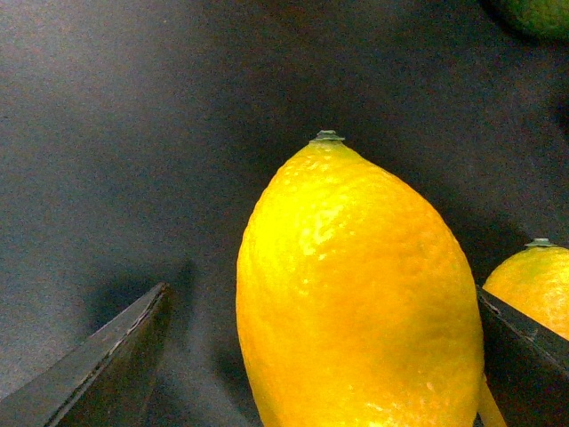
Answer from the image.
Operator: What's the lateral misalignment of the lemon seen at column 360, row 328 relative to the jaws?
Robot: Roughly 0.7 cm right.
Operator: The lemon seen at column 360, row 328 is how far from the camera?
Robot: That's 6.9 cm.
